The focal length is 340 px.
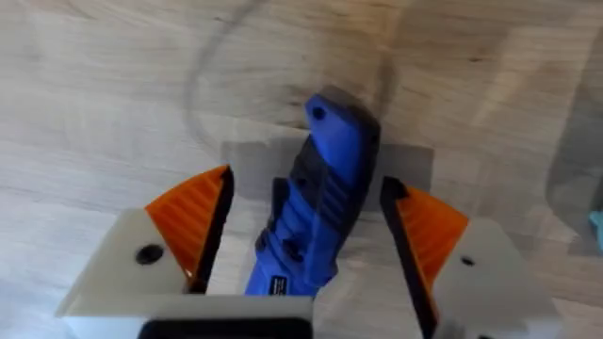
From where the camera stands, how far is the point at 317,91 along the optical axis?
0.681ft

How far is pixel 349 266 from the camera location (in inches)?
9.98

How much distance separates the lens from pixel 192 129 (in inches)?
8.90

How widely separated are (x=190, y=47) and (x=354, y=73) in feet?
0.32

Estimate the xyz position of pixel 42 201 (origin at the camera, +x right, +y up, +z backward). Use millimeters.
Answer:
(-200, -28, -262)

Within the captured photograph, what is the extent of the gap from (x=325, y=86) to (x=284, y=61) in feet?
0.09

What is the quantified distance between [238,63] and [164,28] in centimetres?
4.8

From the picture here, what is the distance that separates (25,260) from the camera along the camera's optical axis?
0.29 meters

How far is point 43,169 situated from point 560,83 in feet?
1.12

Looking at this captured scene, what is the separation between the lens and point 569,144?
20.3cm

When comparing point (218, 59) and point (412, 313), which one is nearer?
point (218, 59)

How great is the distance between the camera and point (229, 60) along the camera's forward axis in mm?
206

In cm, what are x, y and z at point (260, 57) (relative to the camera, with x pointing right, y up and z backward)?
(-2.7, 6.3, -20.4)

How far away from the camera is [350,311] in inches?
10.61

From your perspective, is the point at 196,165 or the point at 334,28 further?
the point at 196,165

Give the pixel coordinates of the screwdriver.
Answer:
(321, 202)

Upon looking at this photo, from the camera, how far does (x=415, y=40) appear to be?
0.19 m
